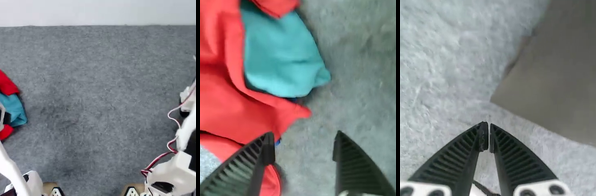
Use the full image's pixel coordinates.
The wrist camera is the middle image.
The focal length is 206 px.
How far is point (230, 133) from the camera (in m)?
0.185
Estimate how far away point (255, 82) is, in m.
0.185
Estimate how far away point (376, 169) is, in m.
0.093
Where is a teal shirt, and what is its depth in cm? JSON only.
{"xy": [278, 61], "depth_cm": 20.8}
